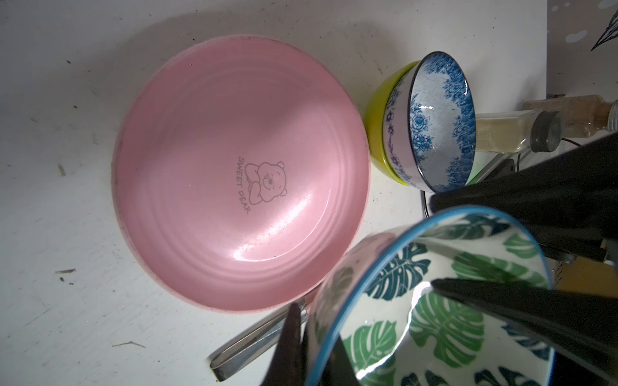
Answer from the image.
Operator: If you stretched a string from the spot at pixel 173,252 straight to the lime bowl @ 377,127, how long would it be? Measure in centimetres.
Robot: 19 centimetres
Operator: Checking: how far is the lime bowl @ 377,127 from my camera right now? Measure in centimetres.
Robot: 20 centimetres
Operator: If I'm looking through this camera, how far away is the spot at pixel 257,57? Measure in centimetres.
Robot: 16 centimetres
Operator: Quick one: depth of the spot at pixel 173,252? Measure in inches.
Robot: 6 inches
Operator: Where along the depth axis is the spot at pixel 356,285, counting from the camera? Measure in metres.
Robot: 0.06 metres
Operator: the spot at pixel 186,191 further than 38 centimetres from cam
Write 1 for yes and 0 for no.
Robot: 0
